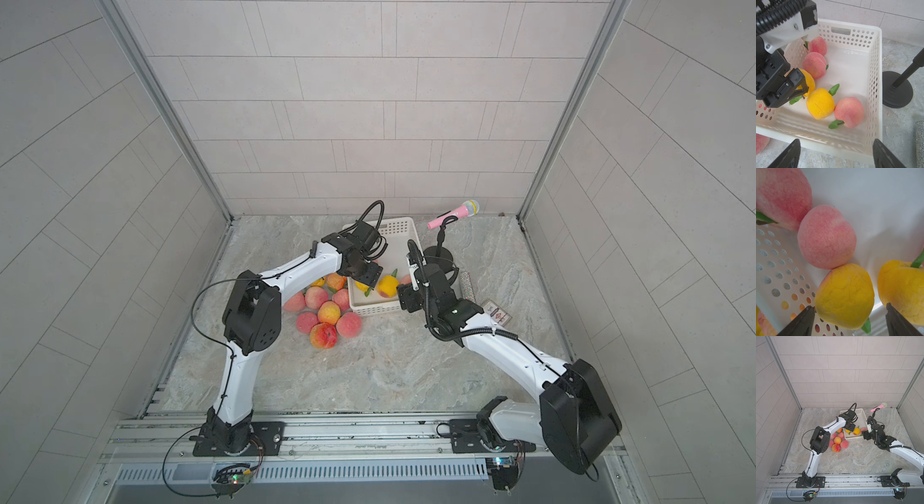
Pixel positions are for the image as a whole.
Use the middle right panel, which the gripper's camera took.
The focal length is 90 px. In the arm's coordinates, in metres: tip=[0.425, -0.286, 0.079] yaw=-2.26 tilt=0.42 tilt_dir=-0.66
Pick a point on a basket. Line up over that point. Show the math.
Basket: pixel (763, 255)
Going straight down, the gripper lands at: (851, 308)
Error right in the image ~ -0.098 m
Error up in the image ~ 0.051 m
Image right, in the arm's axes = (cos(yaw), sin(yaw)) = (cos(-2.26), sin(-2.26)) = (-0.636, -0.772)
Image up, in the arm's axes = (-sin(yaw), cos(yaw)) = (0.772, -0.636)
Move = error right * image right + error up * image up = -0.098 * (-0.636, -0.772) + 0.051 * (0.772, -0.636) = (0.102, 0.043) m
Target = tip + move = (0.425, -0.286) + (0.102, 0.043) = (0.527, -0.243) m
Distance to move = sqrt(0.102**2 + 0.043**2) = 0.111 m
Lined up already (within 0.02 m)? 0.111 >= 0.02, so no
